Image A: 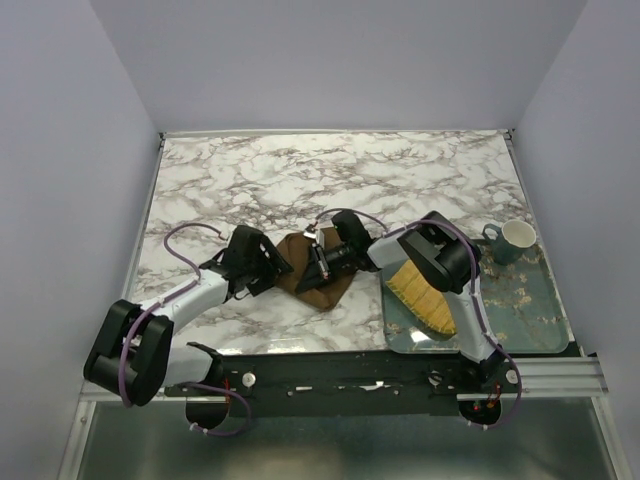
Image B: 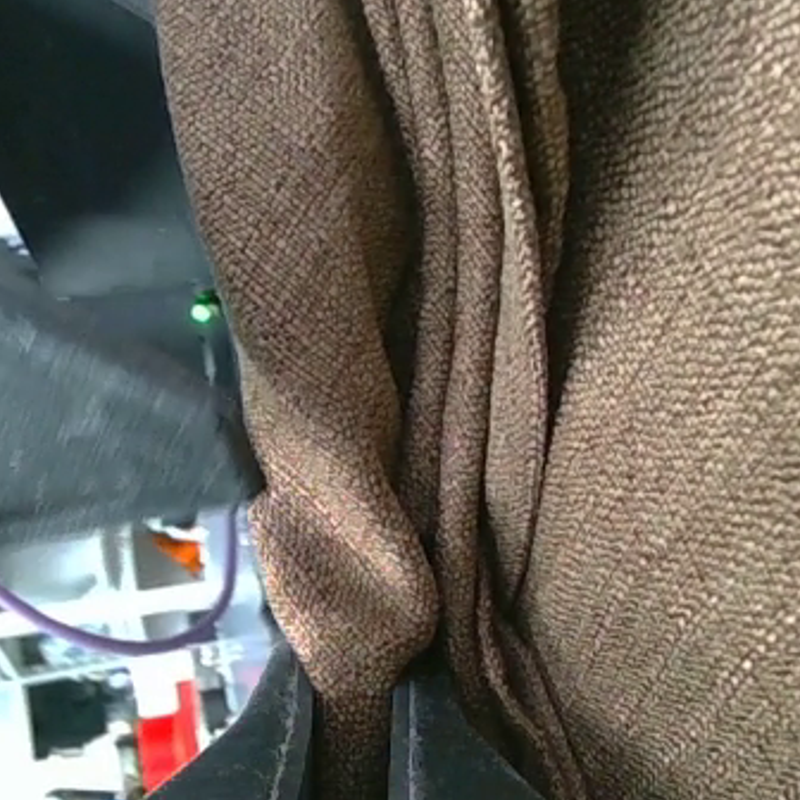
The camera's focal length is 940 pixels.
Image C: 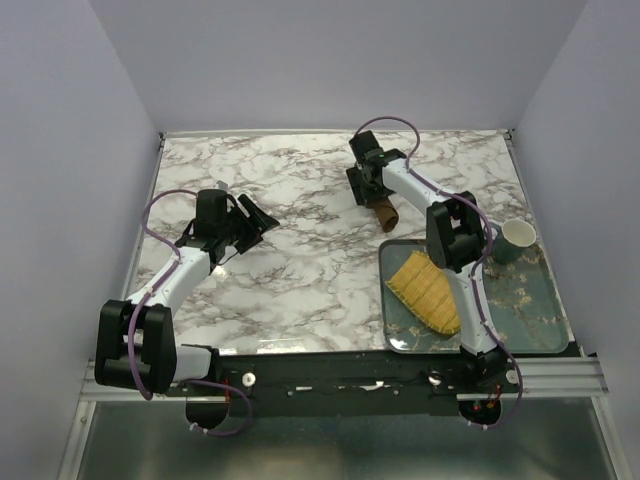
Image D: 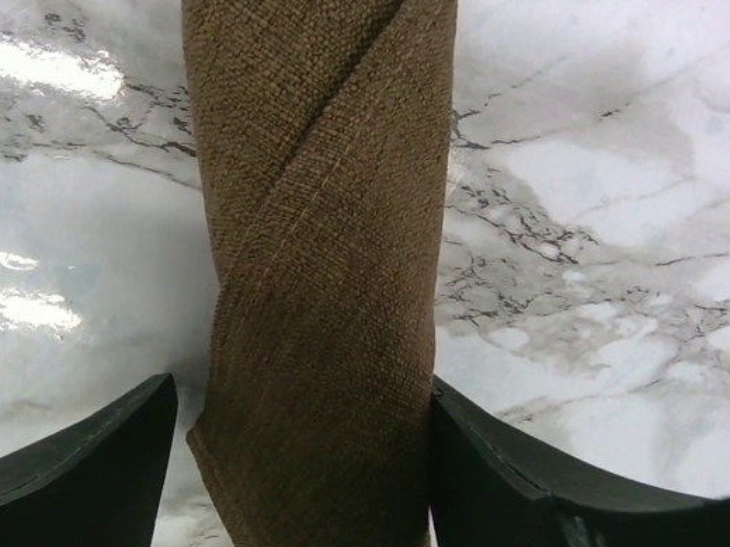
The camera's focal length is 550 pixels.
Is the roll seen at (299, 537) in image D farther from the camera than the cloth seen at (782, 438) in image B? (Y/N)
Y
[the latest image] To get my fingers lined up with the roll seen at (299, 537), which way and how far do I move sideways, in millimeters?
2 to the right
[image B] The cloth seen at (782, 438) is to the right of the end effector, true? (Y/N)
Y
